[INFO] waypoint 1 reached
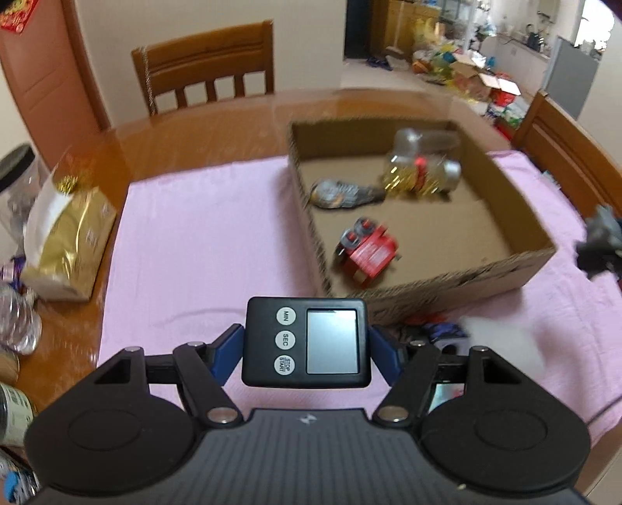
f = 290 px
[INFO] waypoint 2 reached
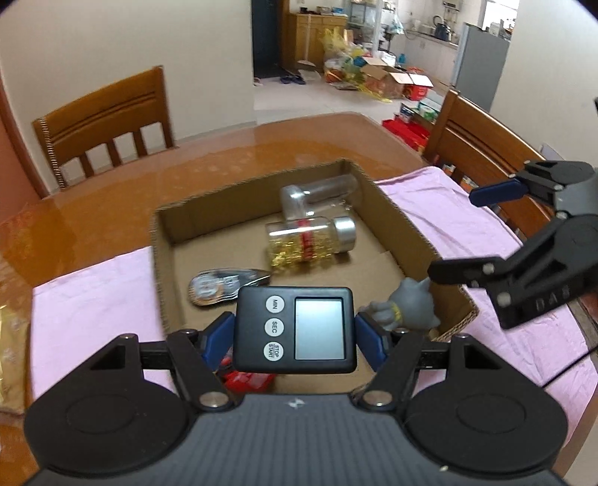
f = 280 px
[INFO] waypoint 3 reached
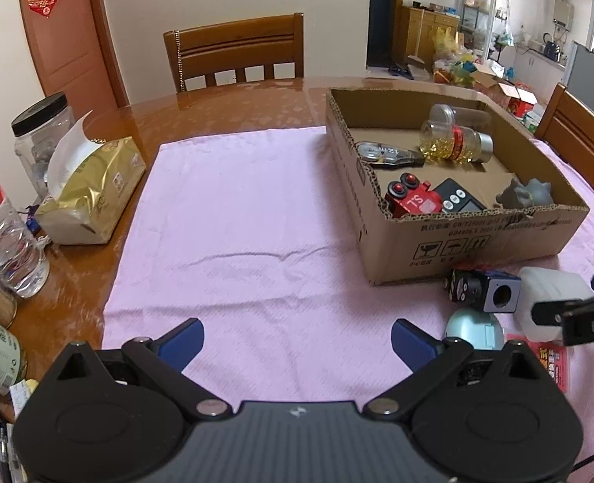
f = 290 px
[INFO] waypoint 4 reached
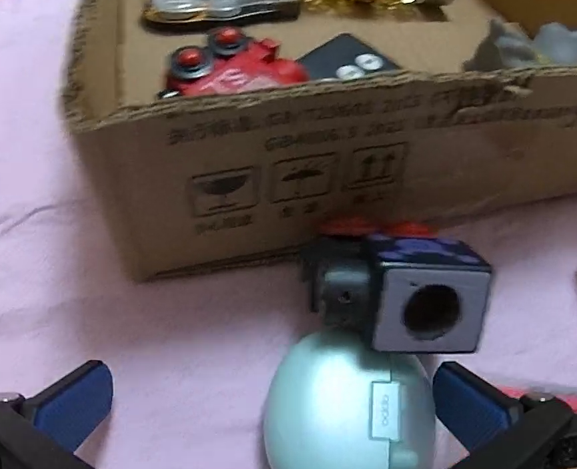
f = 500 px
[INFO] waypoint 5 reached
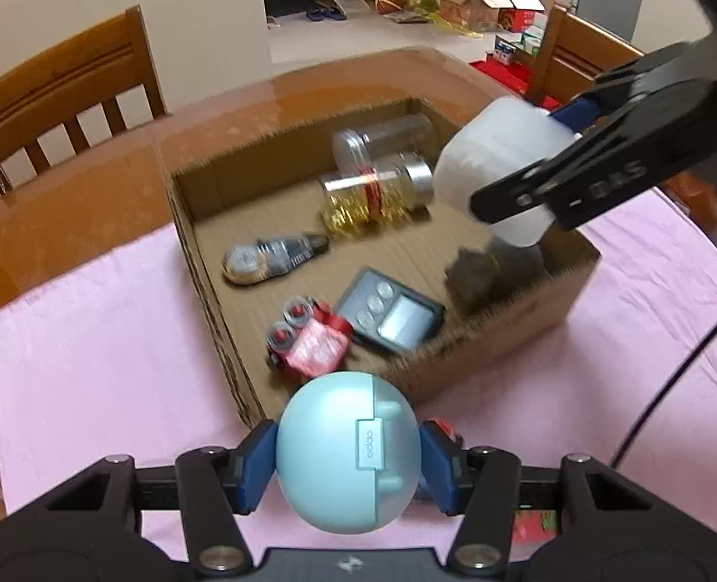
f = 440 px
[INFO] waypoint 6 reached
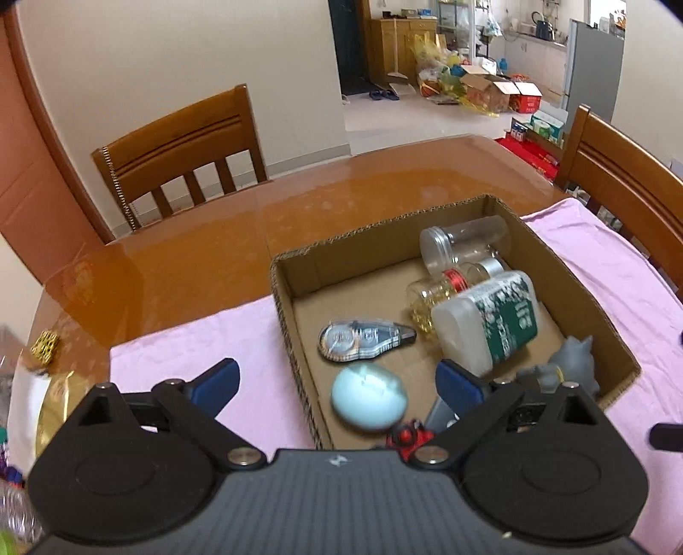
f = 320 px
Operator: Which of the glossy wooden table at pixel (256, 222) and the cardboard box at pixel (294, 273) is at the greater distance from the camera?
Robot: glossy wooden table
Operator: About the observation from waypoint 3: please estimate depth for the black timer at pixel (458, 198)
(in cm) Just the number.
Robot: 26.0
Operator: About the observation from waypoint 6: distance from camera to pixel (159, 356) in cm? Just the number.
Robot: 31.3
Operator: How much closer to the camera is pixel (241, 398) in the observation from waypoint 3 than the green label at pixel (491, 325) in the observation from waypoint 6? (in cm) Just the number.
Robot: 4.5
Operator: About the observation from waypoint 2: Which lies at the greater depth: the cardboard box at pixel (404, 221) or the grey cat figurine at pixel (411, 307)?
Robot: cardboard box
